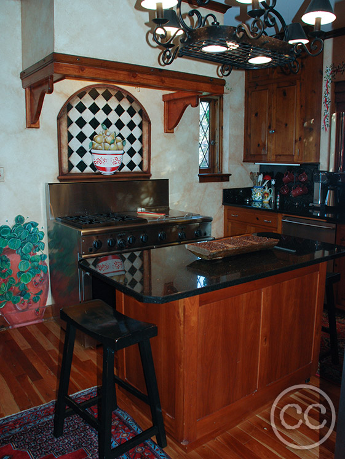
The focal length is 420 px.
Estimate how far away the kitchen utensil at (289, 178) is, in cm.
460.2
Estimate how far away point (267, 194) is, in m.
4.754
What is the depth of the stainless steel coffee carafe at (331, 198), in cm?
401.6
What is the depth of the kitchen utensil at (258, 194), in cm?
480.1
